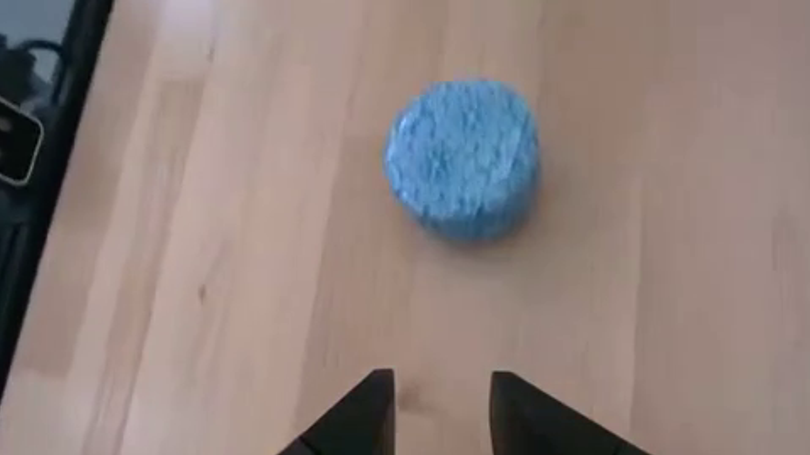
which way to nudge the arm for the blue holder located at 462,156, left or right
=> right
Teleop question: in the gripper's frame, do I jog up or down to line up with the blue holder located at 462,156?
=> up
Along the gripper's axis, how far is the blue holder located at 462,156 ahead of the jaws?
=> 11.6 cm
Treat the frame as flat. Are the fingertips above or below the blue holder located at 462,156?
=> below
